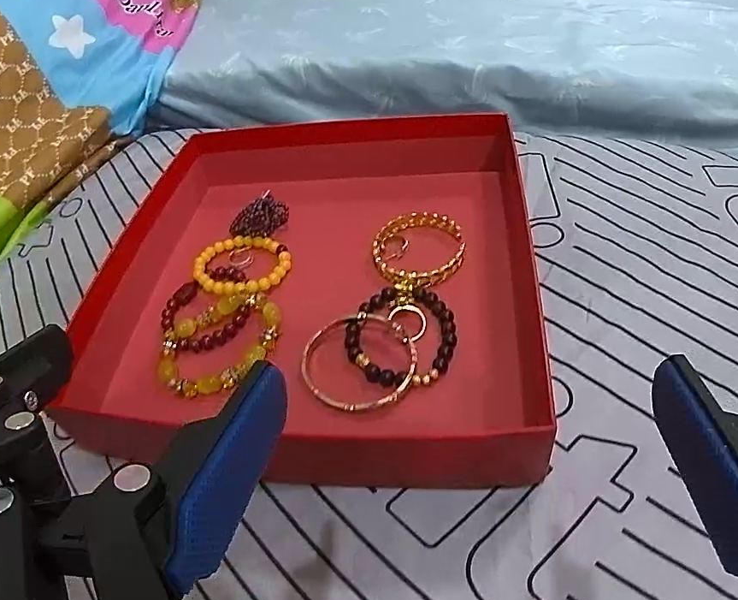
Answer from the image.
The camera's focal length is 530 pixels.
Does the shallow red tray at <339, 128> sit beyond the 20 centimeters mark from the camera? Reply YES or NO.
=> YES
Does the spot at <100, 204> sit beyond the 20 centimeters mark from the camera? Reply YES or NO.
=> YES
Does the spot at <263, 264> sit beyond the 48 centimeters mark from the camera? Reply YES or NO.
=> NO
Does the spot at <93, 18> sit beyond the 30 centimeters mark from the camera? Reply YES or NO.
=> YES
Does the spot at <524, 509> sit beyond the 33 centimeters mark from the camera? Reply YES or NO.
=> NO
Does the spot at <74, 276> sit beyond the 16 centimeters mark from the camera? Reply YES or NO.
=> YES
